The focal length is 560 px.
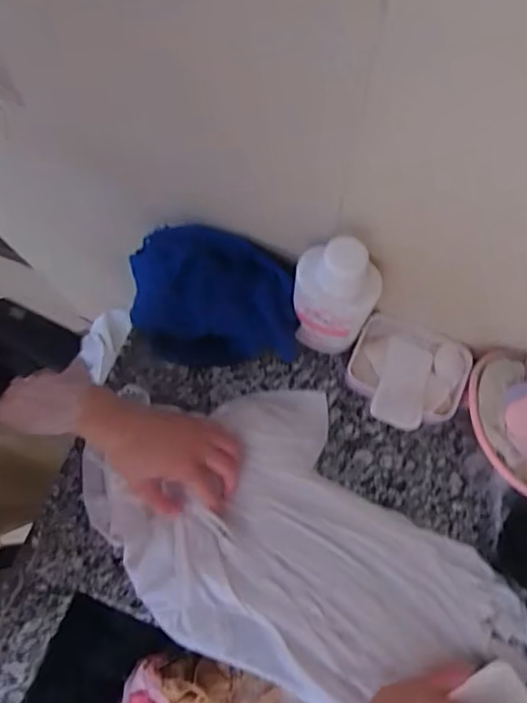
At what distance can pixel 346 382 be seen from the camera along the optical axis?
65.1cm

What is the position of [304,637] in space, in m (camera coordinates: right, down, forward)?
(0.044, 0.298, 0.582)

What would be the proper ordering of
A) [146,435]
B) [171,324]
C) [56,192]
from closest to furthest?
[146,435] < [171,324] < [56,192]

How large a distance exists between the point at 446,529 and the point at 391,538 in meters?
0.066

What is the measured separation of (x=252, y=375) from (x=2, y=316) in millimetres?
292

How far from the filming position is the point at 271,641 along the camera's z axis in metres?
0.584

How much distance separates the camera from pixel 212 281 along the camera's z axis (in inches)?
22.21

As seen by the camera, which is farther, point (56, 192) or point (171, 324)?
point (56, 192)

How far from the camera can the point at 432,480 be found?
0.620 m

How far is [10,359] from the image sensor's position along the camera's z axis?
0.454m

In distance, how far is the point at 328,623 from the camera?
1.917ft

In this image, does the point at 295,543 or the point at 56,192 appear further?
the point at 56,192

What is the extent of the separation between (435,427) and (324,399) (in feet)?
0.433

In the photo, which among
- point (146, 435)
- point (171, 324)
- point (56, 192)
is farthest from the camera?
point (56, 192)

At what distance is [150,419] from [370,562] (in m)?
0.277

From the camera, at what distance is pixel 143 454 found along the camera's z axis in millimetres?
543

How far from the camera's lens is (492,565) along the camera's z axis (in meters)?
0.592

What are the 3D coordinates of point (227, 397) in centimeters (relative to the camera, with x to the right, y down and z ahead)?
(-4.1, 5.3, 64.8)

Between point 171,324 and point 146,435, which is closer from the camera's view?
point 146,435

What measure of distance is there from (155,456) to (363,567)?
0.250 meters

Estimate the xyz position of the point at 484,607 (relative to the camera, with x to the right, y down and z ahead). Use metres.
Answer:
(0.230, 0.265, 0.571)

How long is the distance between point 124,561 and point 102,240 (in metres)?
0.482

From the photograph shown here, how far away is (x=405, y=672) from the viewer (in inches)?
22.10
